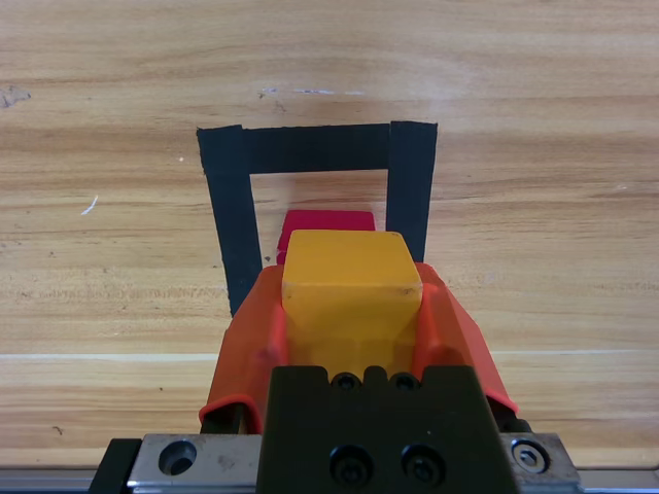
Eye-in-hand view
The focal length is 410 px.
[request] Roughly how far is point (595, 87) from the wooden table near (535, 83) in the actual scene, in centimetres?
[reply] Best guess: 2.4 cm.
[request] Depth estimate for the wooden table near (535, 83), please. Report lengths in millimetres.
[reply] Roughly 160 mm from the viewpoint.
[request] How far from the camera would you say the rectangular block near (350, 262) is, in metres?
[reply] 0.121 m.
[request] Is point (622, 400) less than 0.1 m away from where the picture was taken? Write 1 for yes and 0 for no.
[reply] 0
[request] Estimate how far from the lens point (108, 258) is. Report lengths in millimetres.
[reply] Looks like 206 mm.
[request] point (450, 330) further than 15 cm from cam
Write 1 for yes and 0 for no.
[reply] 0
